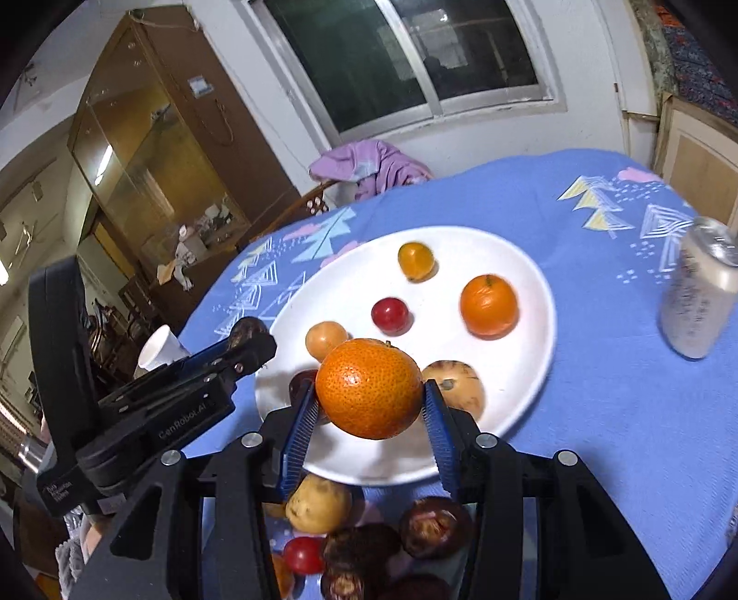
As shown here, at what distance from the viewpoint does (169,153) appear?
910mm

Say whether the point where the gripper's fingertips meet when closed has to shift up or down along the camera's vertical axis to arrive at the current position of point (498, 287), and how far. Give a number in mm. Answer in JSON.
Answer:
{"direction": "up", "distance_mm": 56}

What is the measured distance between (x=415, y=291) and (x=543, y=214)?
19.2cm

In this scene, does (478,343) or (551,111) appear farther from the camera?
(551,111)

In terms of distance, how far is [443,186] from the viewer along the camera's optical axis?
421mm

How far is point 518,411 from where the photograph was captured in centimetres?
13.2

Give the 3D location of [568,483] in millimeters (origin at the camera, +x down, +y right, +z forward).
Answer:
(44, 51, 50)

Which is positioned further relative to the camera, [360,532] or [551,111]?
[551,111]

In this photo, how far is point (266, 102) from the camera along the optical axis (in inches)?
40.43

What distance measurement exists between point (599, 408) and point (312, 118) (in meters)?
1.524

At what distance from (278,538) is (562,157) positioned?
619 mm

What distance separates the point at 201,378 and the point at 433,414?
0.363ft

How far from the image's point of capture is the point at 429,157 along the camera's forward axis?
1.125 meters

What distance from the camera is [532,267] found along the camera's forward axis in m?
0.197

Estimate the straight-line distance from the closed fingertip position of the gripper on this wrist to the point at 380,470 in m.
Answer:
0.061

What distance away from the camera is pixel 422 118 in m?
1.086

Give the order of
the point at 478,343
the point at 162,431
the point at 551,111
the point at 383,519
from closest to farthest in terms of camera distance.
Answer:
the point at 162,431, the point at 383,519, the point at 478,343, the point at 551,111

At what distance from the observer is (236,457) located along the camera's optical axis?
63 millimetres

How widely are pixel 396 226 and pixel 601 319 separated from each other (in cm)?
29.0

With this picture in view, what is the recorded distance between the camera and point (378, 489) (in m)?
0.168

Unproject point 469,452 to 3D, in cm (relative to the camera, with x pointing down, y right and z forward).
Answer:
(3.9, 2.8, 7.1)

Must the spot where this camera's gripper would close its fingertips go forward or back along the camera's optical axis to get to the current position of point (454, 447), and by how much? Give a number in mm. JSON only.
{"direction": "back", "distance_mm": 58}

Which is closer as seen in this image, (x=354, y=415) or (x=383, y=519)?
(x=354, y=415)

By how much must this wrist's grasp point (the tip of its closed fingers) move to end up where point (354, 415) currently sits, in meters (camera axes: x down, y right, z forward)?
(0.001, -0.007, -0.028)

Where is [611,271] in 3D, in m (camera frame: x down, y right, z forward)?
(-0.041, 0.227, 0.195)

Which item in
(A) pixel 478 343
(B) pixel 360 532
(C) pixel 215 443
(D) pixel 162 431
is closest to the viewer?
(D) pixel 162 431

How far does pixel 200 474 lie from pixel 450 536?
0.129 meters
